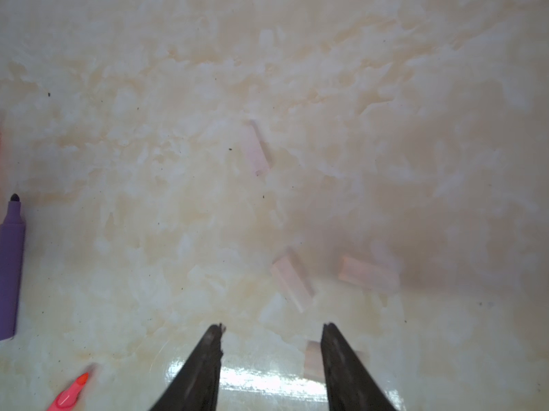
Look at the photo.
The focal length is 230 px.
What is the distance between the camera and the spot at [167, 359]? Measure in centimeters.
About 17.7 centimeters
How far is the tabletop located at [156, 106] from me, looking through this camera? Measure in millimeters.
About 204 millimeters
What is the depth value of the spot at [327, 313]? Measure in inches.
About 6.4 inches
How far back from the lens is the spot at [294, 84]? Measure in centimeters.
About 18.7 centimeters
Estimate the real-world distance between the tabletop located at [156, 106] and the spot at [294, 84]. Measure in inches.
About 4.8 inches
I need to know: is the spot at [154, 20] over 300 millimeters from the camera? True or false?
False
